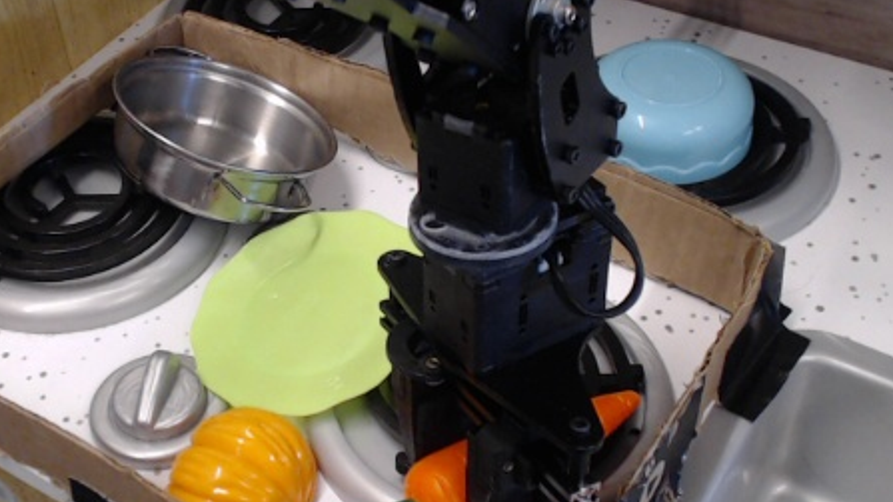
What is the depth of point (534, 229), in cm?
31.8
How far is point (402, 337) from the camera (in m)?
0.379
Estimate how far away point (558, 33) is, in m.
0.275
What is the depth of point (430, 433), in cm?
39.8
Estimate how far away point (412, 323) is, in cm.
38.0
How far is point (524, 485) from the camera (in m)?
0.351
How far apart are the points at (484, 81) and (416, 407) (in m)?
0.118
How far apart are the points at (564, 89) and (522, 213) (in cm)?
3.3
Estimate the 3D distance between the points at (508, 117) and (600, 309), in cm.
8.0
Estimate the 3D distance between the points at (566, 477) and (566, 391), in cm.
2.3
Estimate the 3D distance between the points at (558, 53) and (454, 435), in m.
0.162
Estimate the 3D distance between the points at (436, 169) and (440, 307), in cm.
4.8
